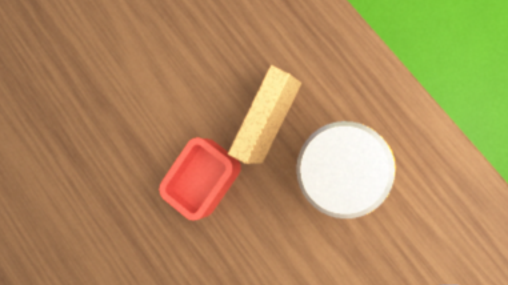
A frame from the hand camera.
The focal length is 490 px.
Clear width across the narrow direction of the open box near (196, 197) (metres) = 0.042
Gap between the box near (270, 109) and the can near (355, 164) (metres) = 0.048
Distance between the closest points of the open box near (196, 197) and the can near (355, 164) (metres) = 0.080
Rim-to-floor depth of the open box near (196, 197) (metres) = 0.021
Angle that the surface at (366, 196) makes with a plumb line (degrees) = 90
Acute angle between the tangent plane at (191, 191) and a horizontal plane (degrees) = 0
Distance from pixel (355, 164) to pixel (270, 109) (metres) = 0.107
